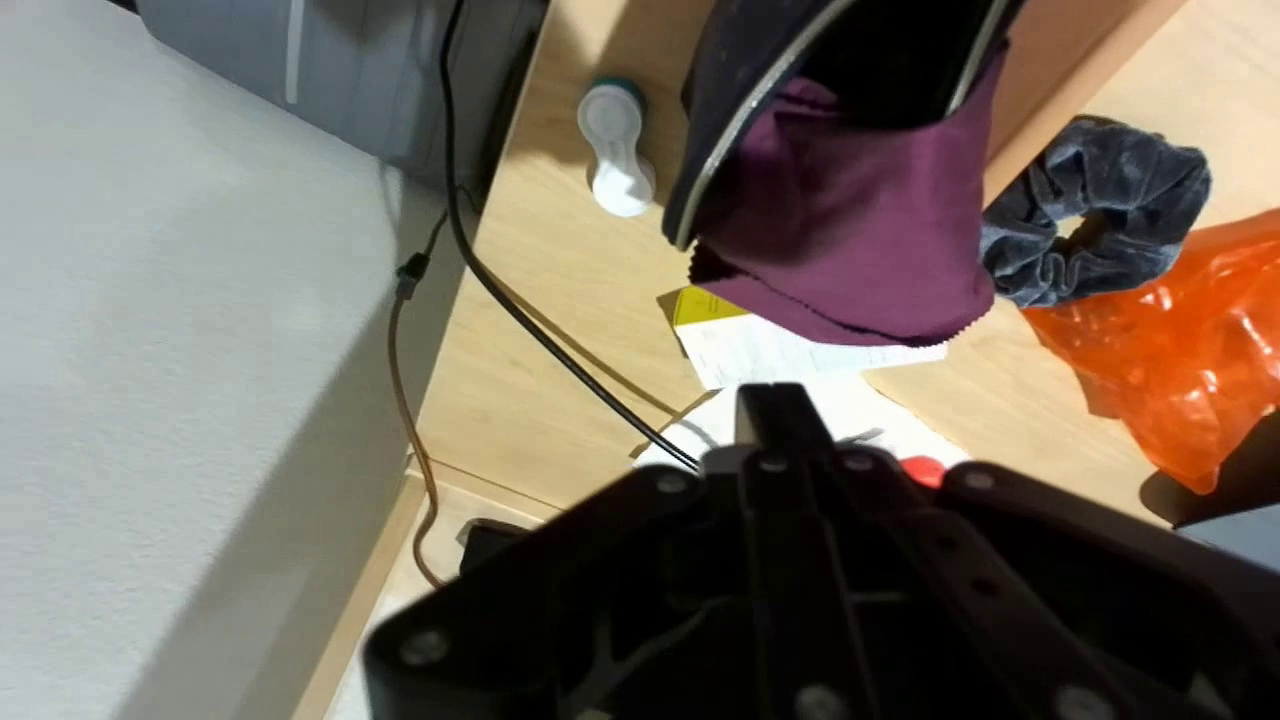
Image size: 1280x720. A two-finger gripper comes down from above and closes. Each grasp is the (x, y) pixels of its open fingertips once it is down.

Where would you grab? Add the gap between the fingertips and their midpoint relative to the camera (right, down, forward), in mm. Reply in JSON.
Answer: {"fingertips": [[478, 301], [571, 289]], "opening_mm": 61, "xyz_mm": [-70, -38, 428]}

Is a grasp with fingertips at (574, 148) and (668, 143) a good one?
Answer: Yes

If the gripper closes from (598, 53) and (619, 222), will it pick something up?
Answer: Yes

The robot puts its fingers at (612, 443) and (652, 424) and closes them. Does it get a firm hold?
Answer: No

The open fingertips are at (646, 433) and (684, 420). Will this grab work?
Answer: Yes

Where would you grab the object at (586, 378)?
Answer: [[637, 435], [685, 408]]

